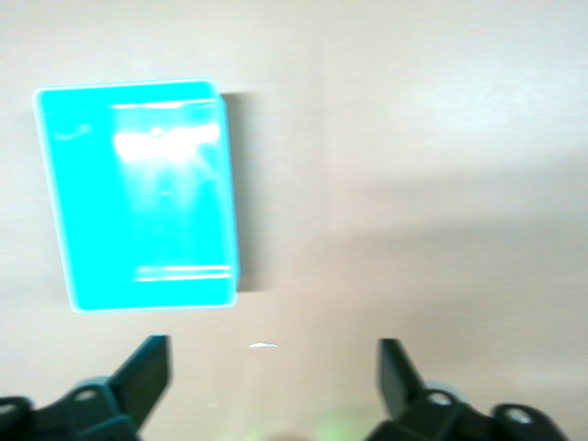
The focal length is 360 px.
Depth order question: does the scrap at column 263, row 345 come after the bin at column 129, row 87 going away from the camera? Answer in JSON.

{"answer": true}

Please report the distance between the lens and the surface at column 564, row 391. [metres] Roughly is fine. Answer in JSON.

{"answer_m": 0.67}

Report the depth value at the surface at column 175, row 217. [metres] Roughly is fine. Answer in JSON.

{"answer_m": 0.60}

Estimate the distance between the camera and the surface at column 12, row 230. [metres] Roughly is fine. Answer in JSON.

{"answer_m": 0.61}

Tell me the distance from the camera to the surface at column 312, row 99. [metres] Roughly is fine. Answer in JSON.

{"answer_m": 0.57}

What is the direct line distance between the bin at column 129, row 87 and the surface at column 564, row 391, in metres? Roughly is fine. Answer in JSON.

{"answer_m": 0.91}

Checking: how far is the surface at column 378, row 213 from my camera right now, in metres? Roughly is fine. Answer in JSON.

{"answer_m": 0.60}

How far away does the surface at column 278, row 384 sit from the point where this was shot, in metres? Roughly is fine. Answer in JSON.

{"answer_m": 0.67}

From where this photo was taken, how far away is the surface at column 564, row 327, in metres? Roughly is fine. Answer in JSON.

{"answer_m": 0.65}

